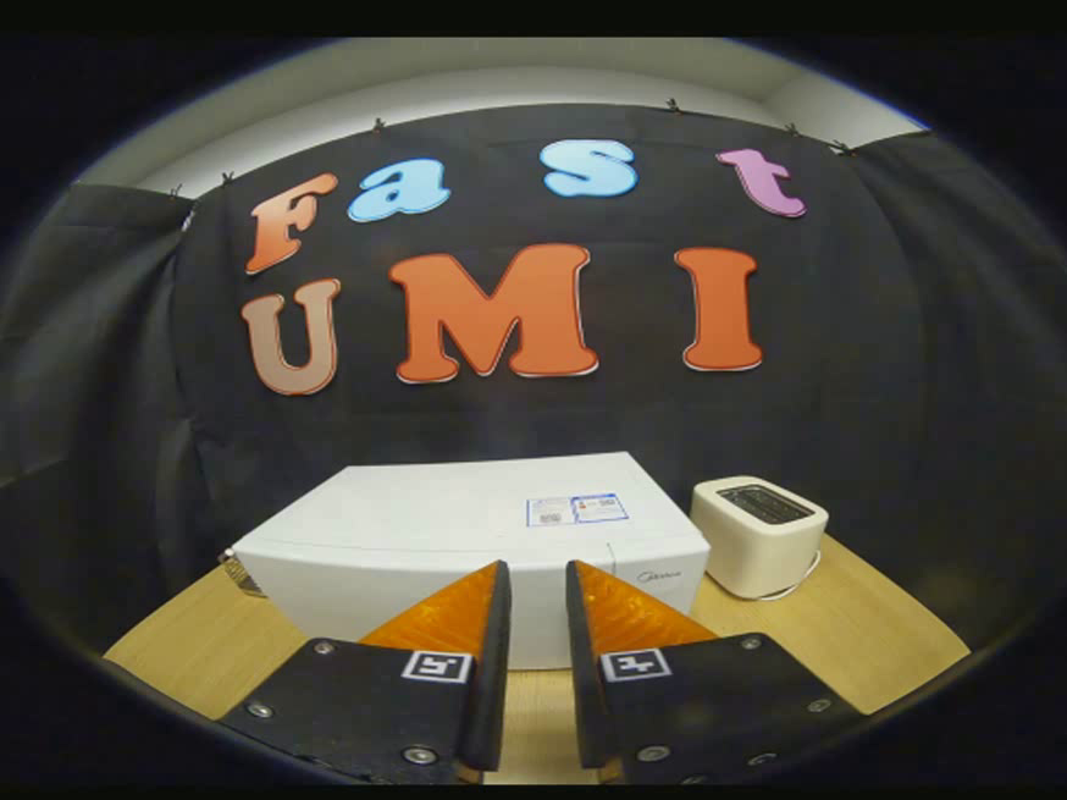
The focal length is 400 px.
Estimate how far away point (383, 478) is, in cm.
53.2
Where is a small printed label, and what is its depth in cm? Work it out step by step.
Position in the image: (582, 507)
Endpoints: (529, 513), (624, 506)
Size in pixels = √((624 − 529)² + (513 − 506)²) = 95 px
True size ≈ 9.2 cm
Distance from the camera = focal length × true size / size in pixels = 400 × 9.2 / 95 = 38.7 cm
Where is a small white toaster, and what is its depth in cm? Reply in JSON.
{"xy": [759, 535], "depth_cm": 42.3}
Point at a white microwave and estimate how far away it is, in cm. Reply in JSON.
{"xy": [466, 535], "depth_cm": 33.9}
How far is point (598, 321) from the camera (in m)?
0.72
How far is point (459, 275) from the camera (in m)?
0.72
